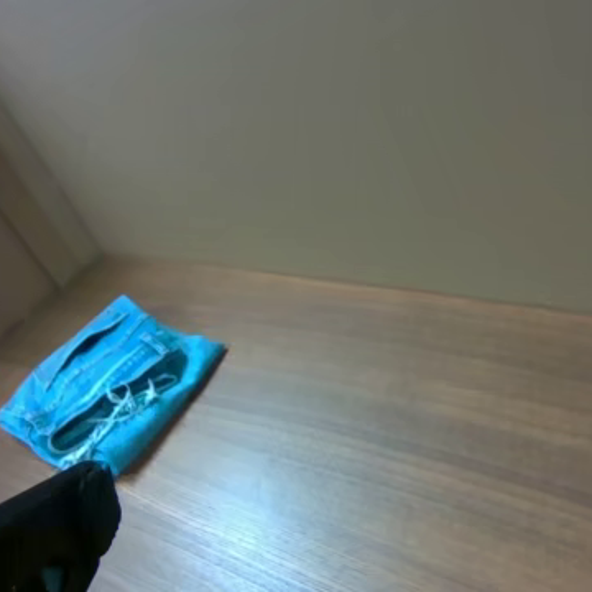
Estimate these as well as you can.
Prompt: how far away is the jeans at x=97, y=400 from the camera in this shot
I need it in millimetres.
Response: roughly 625 millimetres

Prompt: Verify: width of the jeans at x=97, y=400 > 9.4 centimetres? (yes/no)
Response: yes

